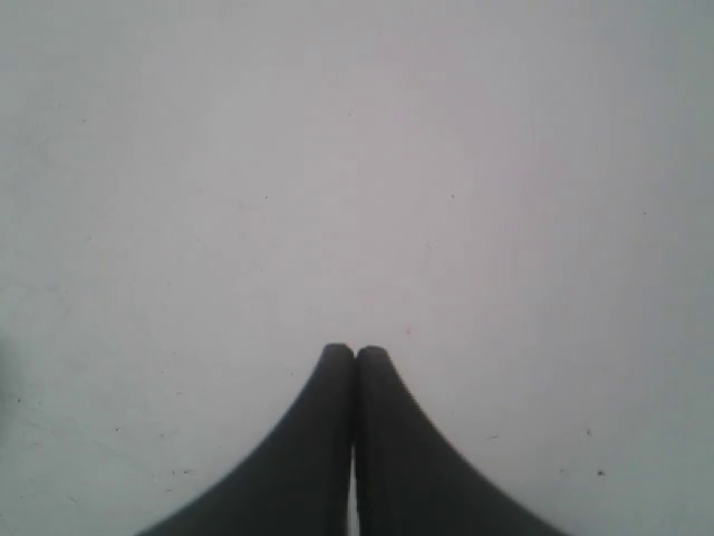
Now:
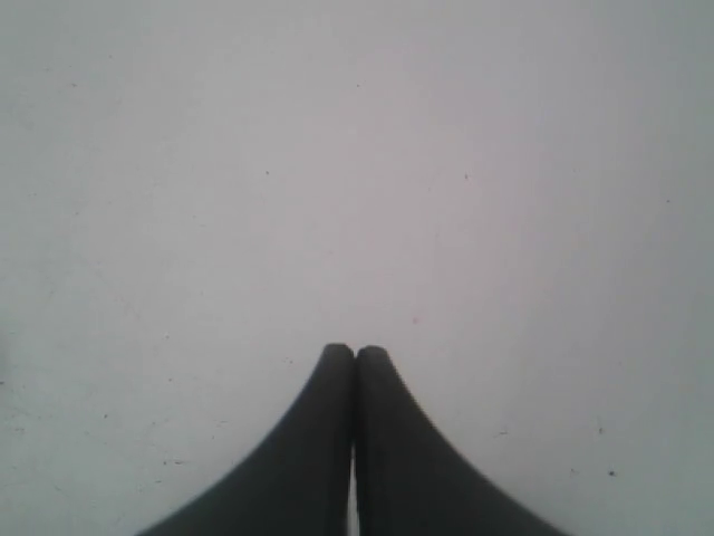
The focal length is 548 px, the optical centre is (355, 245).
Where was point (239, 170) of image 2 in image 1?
[238, 192]
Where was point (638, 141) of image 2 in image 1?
[616, 155]
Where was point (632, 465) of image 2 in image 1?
[620, 464]
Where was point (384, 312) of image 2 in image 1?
[379, 323]
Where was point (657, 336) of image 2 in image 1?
[640, 340]
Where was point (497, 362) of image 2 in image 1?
[487, 368]
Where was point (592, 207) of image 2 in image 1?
[574, 218]
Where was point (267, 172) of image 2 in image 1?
[265, 193]
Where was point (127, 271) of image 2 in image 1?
[135, 291]
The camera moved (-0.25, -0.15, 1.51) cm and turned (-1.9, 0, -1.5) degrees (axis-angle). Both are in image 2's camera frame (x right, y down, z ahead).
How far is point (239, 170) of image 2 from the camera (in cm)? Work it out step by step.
In image 1: (238, 192)
Lens distortion: small
Without the rotation = (238, 192) rotated by (1.9, 0, 1.5) degrees = (239, 171)
Disparity in y = 171 - 170 = 1 px, too small to triangulate
Depth by eye ≈ 27.8 cm
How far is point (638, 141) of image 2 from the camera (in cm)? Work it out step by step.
In image 1: (616, 155)
Lens distortion: small
Without the rotation = (616, 155) rotated by (1.9, 0, 1.5) degrees = (620, 143)
Disparity in x = 620 - 638 = -18 px
Pixels from centre = 620 - 355 = 265 px
Depth = (focal length * move right - pixels from centre * move ahead) / disparity = (548 * (-0.25) - 265 * 1.51) / (-18) = (-137 - 400.15) / (-18) = -537.15 / (-18) = 29.8 cm
